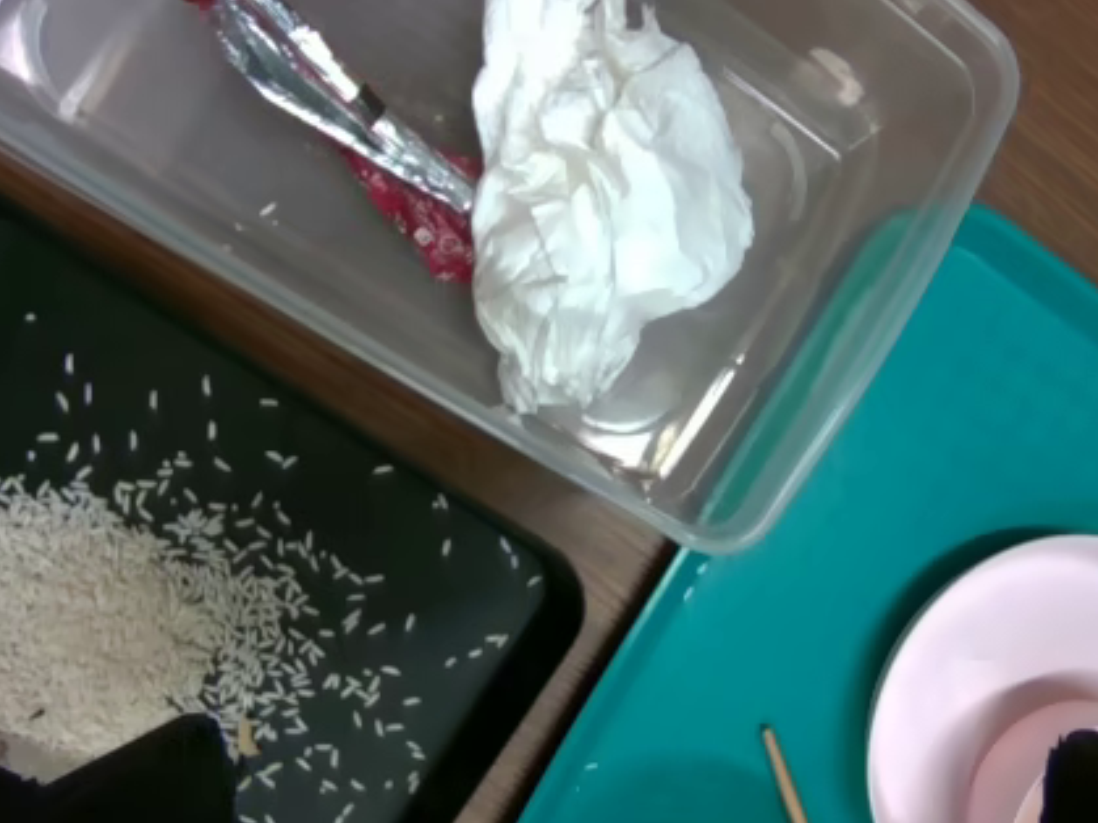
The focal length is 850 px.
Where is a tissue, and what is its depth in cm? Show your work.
Location: (598, 184)
Edges: (475, 201), (750, 201)
Span in pixels = 750 - 475 = 275 px
True span ≈ 10.1 cm
Depth = focal length × true span / span in pixels = 850 × 10.1 / 275 = 31.2 cm
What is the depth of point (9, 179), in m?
0.30
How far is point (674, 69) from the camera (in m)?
0.29
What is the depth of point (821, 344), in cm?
34.3
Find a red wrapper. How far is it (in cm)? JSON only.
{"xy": [336, 121], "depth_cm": 28.1}
